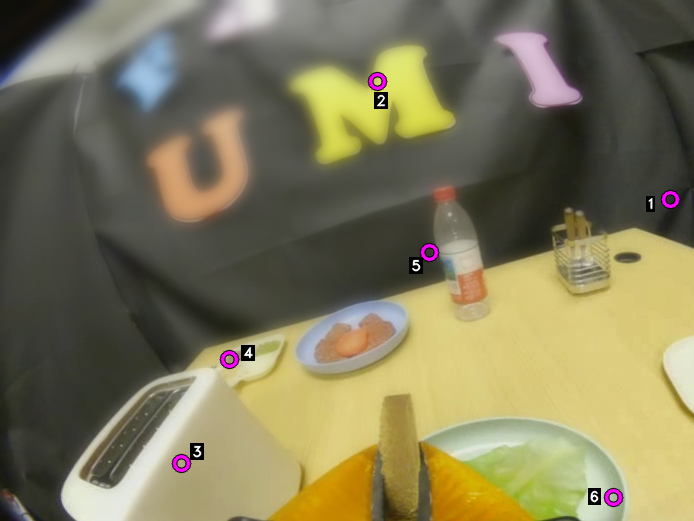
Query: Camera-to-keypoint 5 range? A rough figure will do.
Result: roughly 32 inches
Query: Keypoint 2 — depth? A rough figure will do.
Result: roughly 29 inches
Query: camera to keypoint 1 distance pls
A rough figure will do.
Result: roughly 24 inches
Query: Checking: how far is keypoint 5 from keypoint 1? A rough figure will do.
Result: roughly 32 inches
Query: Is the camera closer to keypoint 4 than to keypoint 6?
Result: no
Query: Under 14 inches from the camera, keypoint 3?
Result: yes
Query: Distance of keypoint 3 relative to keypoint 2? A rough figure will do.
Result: roughly 36 inches
